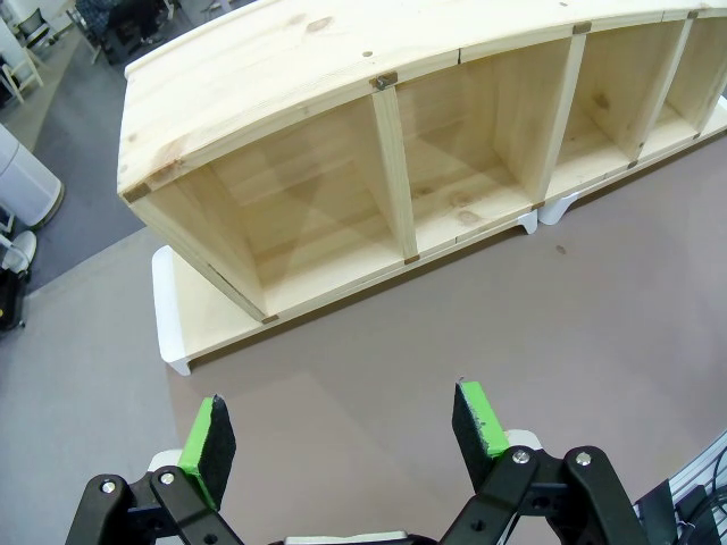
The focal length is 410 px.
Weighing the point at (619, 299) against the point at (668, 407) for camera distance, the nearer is the point at (668, 407).
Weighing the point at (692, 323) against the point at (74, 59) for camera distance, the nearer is the point at (692, 323).
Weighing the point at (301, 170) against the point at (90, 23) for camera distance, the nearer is the point at (301, 170).
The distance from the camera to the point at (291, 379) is 52.9cm.
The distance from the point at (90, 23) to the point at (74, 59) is 98.3cm.
